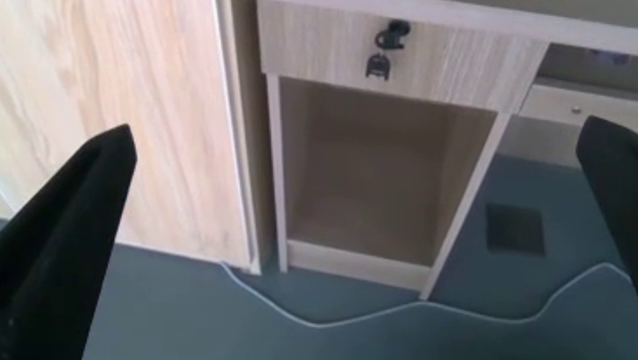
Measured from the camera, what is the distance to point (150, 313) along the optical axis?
3.136 feet

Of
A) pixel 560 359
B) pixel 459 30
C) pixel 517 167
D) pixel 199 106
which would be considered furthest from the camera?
pixel 517 167

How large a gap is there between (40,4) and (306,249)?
0.539m

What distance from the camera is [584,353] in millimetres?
948

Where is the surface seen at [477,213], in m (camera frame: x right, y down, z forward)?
(0.295, 0.061, 1.083)

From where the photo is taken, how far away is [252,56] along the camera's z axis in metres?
0.628

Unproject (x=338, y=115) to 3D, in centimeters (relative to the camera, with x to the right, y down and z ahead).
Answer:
(3.5, -12.0, 106.9)

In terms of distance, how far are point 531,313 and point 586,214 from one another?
0.825ft

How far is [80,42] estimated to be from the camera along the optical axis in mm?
589

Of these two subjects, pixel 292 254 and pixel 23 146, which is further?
pixel 292 254

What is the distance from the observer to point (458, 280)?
1.009 meters

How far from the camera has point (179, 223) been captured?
850mm

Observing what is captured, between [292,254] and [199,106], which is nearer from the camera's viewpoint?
[199,106]

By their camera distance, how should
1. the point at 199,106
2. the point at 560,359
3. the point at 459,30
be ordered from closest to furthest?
the point at 459,30 → the point at 199,106 → the point at 560,359

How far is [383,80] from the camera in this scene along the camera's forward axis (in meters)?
0.586

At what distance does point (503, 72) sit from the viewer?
555 mm

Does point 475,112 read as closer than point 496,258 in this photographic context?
Yes

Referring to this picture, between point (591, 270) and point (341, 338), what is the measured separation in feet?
1.523

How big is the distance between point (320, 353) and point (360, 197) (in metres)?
0.262

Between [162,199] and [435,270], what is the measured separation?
1.398ft

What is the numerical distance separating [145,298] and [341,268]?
13.32 inches

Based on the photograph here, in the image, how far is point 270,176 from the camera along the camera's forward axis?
2.766ft

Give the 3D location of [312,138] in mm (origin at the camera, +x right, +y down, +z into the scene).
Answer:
(-12, -72, 981)
